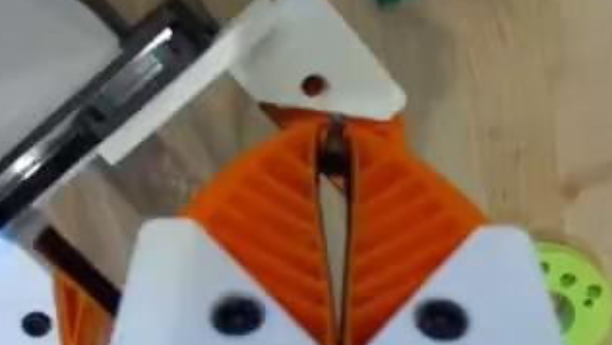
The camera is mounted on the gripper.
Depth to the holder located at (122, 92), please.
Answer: Maybe 21.3 cm.
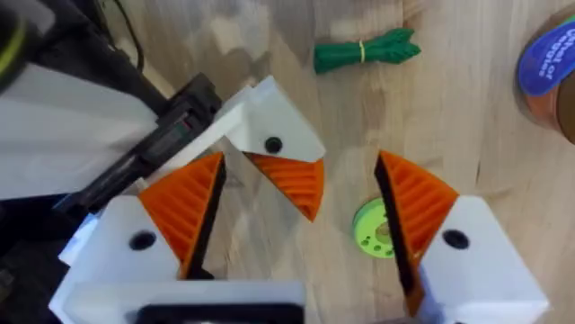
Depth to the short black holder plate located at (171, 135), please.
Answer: Maybe 16.4 cm.
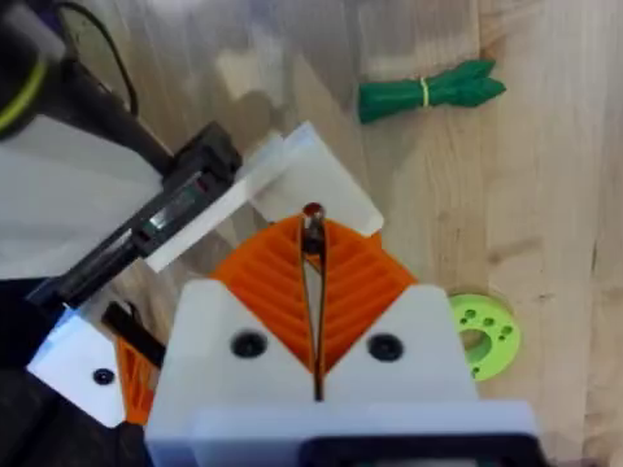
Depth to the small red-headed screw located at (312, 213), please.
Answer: Maybe 19.8 cm.
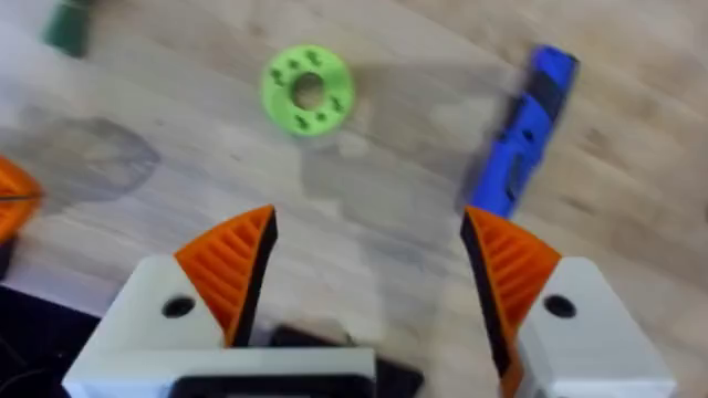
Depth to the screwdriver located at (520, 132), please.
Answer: Maybe 40.6 cm.
